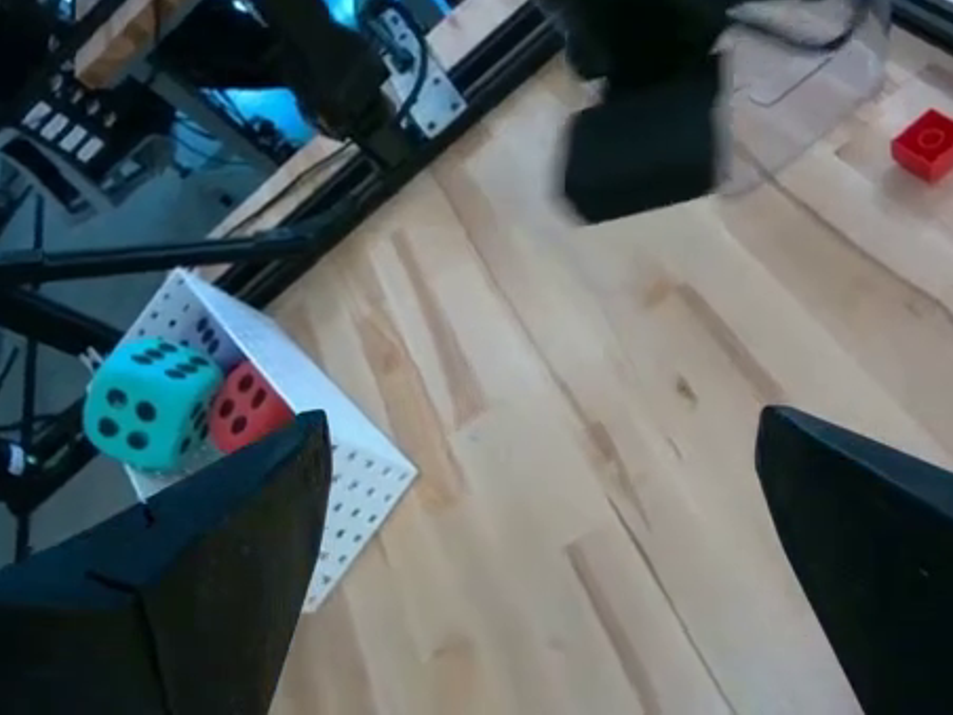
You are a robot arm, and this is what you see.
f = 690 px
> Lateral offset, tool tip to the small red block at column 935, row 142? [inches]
10.5 in right
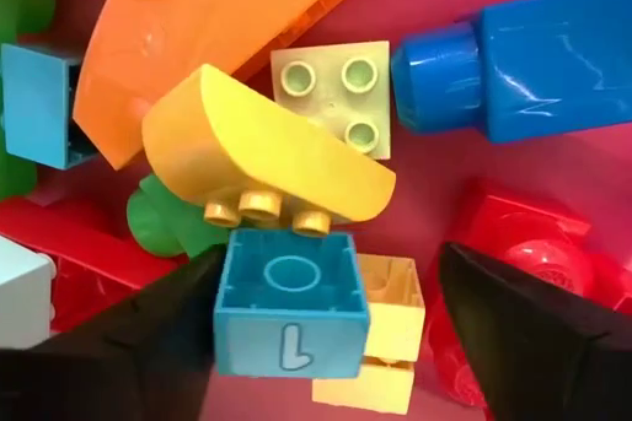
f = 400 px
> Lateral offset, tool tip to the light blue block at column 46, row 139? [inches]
3.3 in left
